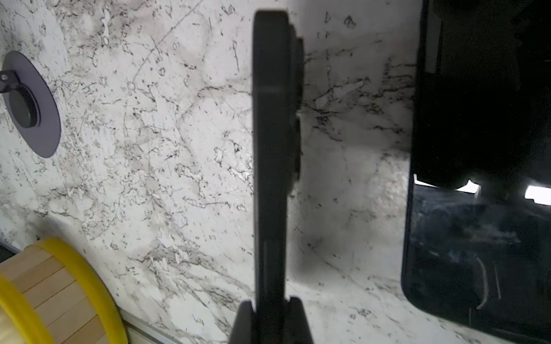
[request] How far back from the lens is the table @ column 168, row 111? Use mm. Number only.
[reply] 186
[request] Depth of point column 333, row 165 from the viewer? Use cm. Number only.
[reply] 14.7
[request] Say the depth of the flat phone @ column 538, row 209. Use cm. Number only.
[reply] 11.1
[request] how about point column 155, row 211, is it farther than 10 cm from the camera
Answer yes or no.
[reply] yes
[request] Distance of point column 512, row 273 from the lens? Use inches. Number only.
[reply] 4.8
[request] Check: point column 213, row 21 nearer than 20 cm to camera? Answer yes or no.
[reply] yes
